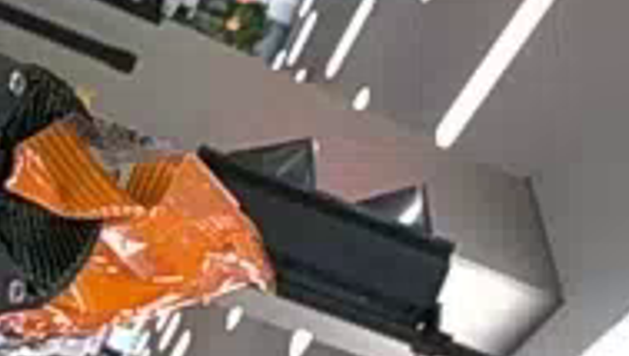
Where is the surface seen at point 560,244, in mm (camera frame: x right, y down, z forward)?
(1011, 273, 2938)

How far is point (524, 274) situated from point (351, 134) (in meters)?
0.903

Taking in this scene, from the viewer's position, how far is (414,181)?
9.795ft

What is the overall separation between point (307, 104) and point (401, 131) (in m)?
0.457

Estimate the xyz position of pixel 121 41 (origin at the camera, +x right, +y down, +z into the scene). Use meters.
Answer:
(-0.765, -0.543, 2.887)

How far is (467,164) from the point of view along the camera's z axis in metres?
3.274

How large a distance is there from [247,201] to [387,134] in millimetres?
1499

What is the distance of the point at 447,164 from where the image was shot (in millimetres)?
3196

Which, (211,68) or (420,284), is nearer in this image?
(420,284)

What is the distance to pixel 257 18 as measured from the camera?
10598 mm

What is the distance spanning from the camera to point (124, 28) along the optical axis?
9.795 ft

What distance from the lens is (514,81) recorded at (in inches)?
156.91

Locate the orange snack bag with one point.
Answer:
(181, 247)

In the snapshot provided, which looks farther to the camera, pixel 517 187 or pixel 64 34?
pixel 517 187

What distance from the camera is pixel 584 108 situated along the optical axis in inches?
124.99

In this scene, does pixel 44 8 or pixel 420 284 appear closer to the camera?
pixel 420 284

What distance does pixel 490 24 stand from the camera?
15.305 feet

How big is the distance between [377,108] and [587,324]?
4.160 metres
